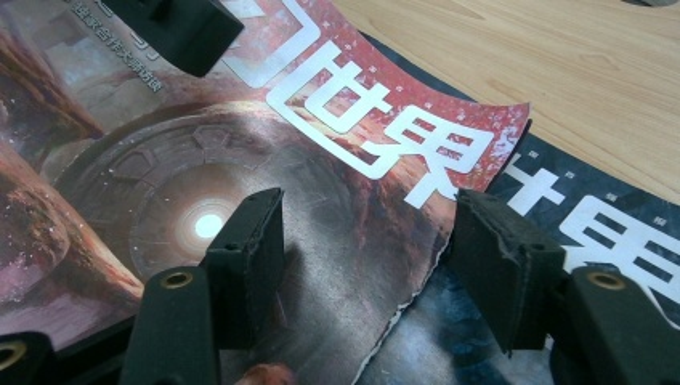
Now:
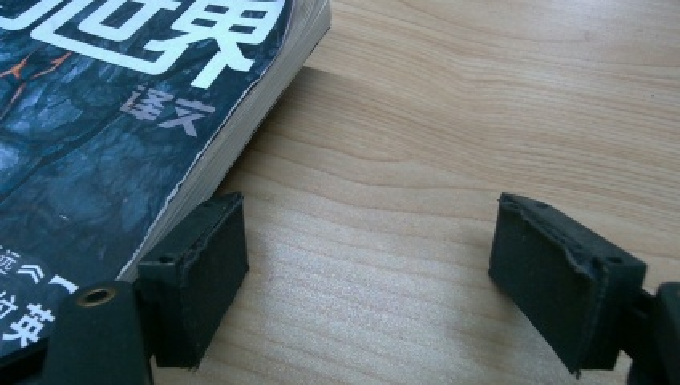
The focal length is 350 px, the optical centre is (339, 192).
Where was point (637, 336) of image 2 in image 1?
on the gripper
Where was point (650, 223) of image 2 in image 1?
out of view
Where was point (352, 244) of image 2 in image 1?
out of view
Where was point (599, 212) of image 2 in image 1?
out of view
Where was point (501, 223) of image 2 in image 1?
on the gripper
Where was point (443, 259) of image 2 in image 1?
out of view
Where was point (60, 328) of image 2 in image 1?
on the gripper
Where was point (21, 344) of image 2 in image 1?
on the gripper
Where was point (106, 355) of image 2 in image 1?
on the gripper
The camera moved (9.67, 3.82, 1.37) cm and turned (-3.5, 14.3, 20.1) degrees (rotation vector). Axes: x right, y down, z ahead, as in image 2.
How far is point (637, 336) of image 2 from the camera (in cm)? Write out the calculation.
Same point in image 1: it moves with the camera, so can't triangulate
Estimated depth ≈ 5.7 cm
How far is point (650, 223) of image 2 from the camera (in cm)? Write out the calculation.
Same point in image 1: out of view, so can't triangulate
Estimated depth ≈ 11.0 cm
